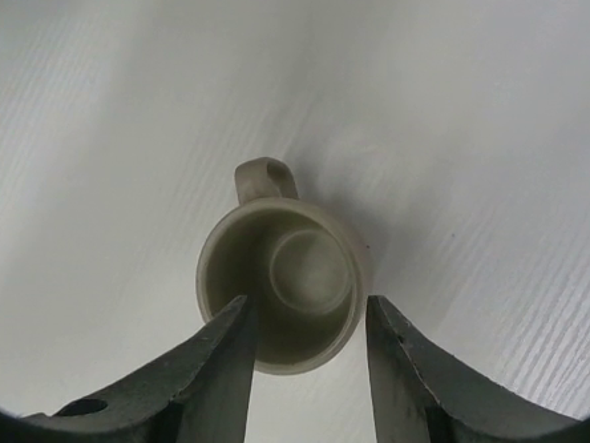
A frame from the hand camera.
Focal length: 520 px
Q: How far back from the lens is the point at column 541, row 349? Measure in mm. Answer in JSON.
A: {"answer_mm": 216}
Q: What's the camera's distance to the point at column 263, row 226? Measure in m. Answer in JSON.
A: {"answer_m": 0.223}
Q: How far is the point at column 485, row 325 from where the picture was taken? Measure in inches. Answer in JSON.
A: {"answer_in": 8.8}
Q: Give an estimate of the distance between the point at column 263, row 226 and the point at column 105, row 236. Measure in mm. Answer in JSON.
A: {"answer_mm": 103}
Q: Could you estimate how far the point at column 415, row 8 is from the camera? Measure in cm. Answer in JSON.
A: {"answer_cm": 22.7}
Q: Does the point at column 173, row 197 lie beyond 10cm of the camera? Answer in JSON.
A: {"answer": true}
